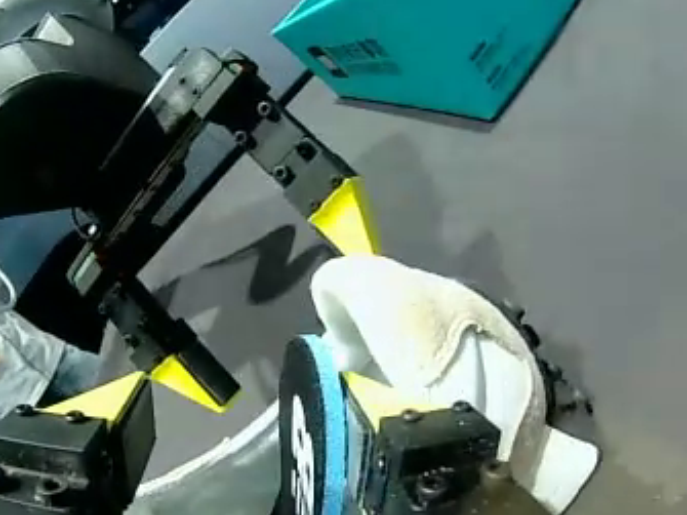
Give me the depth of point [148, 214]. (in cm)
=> roughly 18 centimetres
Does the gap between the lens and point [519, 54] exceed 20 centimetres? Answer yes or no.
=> yes
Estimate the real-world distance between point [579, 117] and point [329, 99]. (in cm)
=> roughly 48 centimetres
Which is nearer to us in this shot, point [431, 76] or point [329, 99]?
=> point [431, 76]
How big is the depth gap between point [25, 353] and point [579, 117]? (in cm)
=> roughly 87 centimetres
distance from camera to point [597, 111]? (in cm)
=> roughly 23 centimetres
